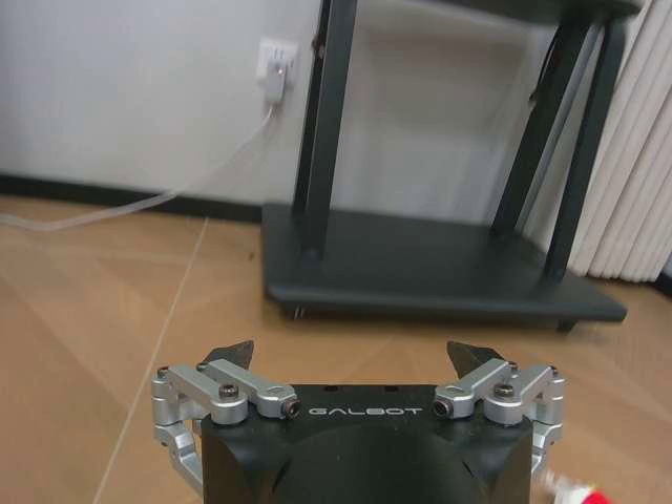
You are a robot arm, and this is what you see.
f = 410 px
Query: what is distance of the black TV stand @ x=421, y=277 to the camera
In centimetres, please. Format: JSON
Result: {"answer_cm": 76.5}
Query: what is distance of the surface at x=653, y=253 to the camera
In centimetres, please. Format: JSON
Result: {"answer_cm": 108.0}
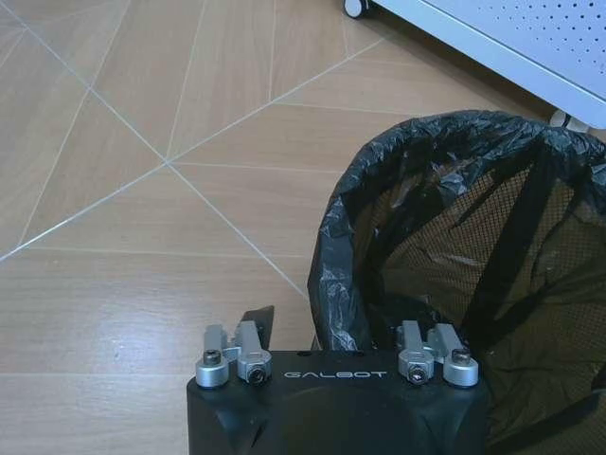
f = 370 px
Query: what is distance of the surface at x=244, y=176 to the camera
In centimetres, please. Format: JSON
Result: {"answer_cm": 52.0}
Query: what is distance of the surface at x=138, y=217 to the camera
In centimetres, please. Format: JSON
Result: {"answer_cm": 46.8}
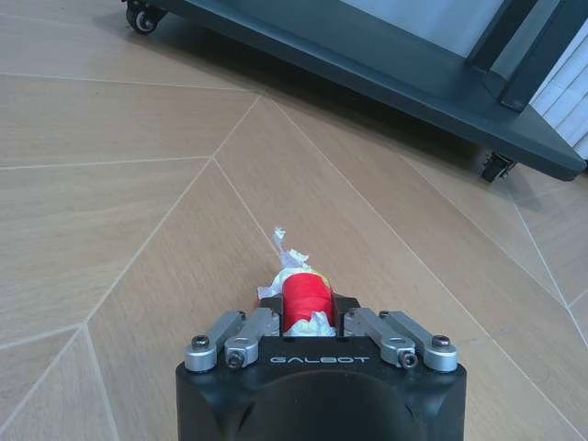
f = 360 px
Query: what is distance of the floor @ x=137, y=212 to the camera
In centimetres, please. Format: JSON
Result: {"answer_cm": 26.8}
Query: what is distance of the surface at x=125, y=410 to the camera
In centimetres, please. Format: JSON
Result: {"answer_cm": 17.6}
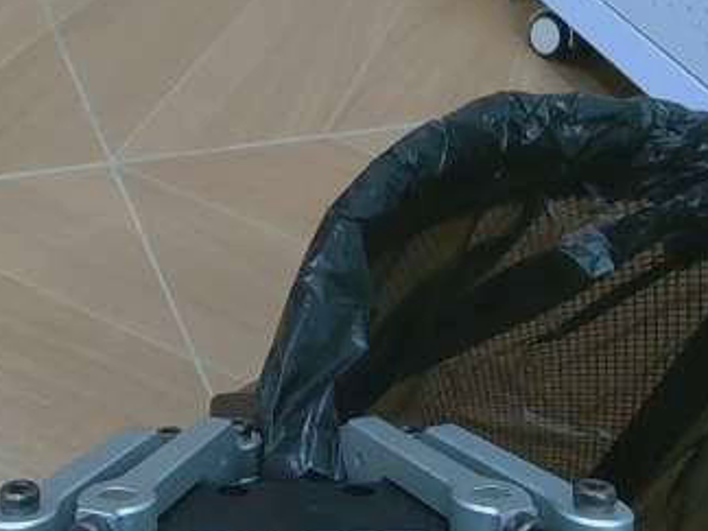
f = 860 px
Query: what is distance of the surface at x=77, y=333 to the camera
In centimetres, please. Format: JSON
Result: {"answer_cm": 54.3}
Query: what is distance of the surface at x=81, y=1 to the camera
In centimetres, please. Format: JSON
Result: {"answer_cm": 81.5}
